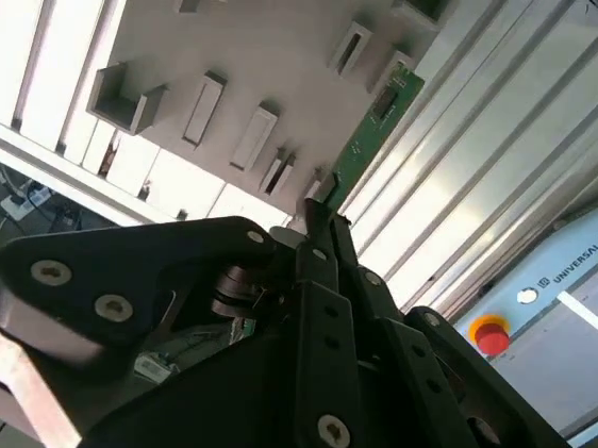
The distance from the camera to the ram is 16 cm.
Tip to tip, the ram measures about 6 cm.
